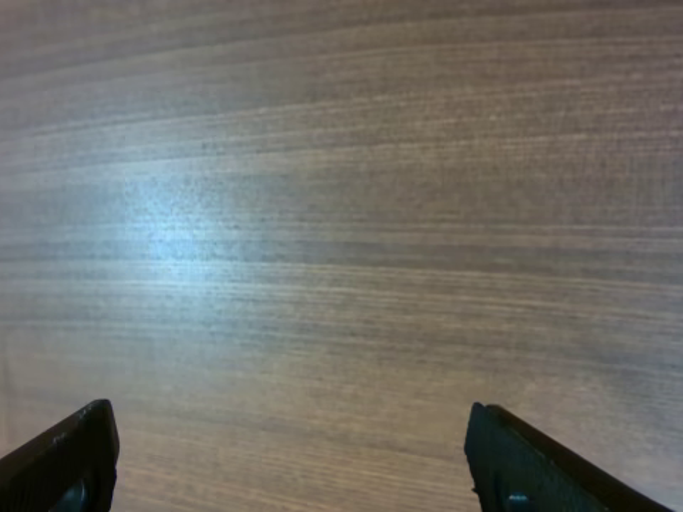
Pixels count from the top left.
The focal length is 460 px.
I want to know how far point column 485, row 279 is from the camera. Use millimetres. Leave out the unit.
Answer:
241
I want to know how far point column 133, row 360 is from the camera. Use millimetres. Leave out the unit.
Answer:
293
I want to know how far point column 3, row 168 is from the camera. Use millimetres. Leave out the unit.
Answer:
319
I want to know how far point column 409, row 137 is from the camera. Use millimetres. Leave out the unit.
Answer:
250
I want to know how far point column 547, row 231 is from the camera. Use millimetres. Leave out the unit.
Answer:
235
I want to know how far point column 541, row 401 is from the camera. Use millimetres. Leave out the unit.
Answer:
236
